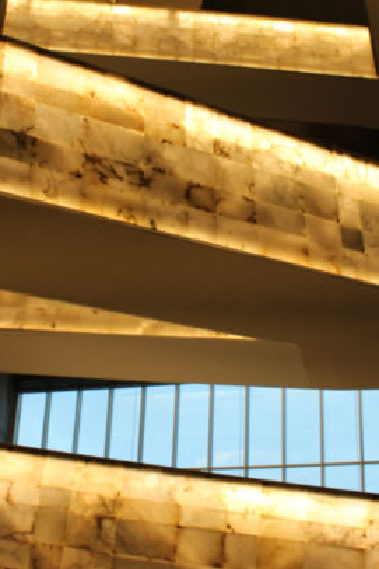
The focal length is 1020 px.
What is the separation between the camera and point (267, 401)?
27987 millimetres

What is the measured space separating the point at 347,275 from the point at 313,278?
384mm

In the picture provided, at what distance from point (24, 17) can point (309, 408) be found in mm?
13202

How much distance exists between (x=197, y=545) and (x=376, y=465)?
16.2m

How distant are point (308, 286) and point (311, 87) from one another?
29.8ft

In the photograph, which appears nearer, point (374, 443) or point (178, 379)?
point (178, 379)

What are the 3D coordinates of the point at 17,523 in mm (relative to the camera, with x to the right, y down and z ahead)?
(-1847, 2552, 11048)

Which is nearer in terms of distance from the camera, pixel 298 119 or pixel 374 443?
pixel 298 119

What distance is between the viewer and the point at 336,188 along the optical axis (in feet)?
38.2

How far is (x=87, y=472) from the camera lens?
11.3 metres

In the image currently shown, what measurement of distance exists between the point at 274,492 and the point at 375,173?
3.83 m

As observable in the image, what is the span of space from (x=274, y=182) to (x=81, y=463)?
12.3ft

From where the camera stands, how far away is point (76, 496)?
36.9 ft

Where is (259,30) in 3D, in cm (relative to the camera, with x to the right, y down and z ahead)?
(134, -484, 1926)

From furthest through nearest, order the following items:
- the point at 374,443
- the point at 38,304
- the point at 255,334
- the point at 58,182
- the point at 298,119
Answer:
the point at 374,443, the point at 298,119, the point at 38,304, the point at 255,334, the point at 58,182

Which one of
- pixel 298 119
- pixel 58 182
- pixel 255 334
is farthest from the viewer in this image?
pixel 298 119

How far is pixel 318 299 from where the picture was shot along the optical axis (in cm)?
1145

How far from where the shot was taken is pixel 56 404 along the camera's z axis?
28367mm

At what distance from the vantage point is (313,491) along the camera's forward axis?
11.4 meters

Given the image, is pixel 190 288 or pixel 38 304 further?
pixel 38 304

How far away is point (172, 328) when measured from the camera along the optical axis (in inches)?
589

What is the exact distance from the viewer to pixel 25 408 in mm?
28395

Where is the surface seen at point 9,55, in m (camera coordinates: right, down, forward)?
(-1.83, -2.32, 10.18)
